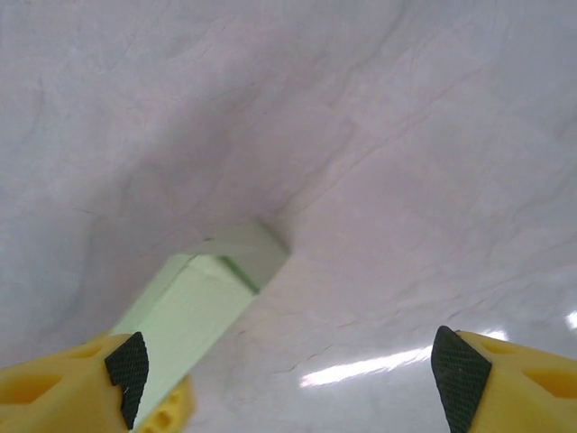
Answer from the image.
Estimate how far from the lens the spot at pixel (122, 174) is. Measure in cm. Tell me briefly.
Roughly 33.4 centimetres.
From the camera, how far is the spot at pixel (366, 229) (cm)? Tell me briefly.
25.8 centimetres.
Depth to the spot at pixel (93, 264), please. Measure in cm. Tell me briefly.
I'd say 37.4 centimetres.
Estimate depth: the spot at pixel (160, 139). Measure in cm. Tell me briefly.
About 30.9 centimetres from the camera.
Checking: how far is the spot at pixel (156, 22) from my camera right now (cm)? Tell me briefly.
28.7 centimetres from the camera.
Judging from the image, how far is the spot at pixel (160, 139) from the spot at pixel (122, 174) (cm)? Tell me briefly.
I'd say 5.9 centimetres.
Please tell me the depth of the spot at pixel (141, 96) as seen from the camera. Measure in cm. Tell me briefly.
Close to 30.7 centimetres.
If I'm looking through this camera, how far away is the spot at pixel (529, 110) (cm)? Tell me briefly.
The spot at pixel (529, 110) sits about 20.8 centimetres away.
